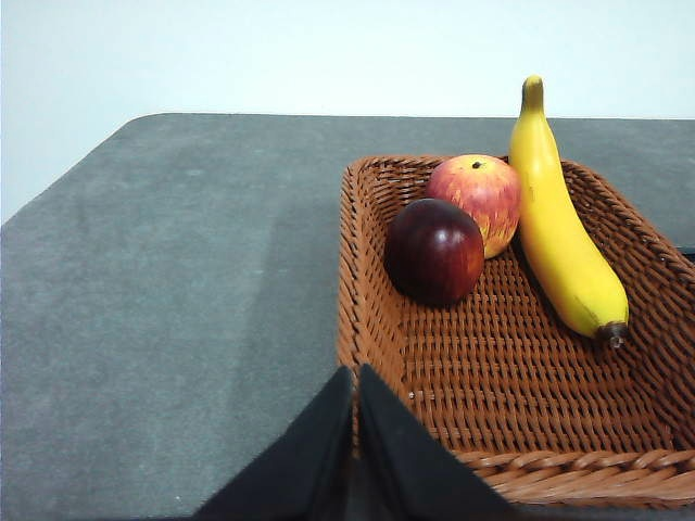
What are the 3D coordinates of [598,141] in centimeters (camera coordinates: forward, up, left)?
(63.4, 15.3, -31.1)

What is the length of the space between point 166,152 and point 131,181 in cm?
8.8

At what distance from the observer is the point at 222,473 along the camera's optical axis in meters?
0.231

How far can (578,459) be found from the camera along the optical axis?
0.563 feet

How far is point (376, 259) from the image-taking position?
32.3cm

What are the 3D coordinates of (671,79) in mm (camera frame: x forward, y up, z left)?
(695, 256, -444)

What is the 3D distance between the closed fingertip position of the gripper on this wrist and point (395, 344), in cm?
16.5

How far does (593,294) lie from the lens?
283 millimetres

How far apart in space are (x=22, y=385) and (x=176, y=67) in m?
0.509

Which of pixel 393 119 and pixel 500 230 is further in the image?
pixel 393 119

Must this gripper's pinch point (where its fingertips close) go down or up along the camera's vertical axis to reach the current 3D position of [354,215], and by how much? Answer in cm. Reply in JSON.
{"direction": "up", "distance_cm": 5.9}

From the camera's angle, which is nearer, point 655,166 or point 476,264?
point 476,264

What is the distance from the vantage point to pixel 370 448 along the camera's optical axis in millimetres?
99

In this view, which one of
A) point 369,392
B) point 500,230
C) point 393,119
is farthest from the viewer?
point 393,119

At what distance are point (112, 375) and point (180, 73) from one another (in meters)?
0.505

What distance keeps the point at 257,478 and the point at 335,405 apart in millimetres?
26

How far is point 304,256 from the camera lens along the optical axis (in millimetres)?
389

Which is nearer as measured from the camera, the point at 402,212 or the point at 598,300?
the point at 598,300

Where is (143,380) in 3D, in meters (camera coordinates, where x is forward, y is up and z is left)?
(0.277, -0.067, 0.118)

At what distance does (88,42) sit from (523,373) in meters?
0.665

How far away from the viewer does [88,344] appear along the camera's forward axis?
0.987 ft

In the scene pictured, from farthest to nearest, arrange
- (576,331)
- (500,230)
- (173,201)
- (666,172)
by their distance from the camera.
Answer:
(666,172) > (173,201) > (500,230) > (576,331)

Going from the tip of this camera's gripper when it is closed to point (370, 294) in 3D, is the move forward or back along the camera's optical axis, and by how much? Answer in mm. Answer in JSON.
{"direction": "forward", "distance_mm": 143}

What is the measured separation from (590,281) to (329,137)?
16.54 inches

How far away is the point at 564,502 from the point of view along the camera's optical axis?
0.566ft

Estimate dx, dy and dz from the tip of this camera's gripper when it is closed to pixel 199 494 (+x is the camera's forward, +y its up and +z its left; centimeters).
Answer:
(9.9, -7.5, 7.1)

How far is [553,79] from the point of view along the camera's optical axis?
2.254 feet
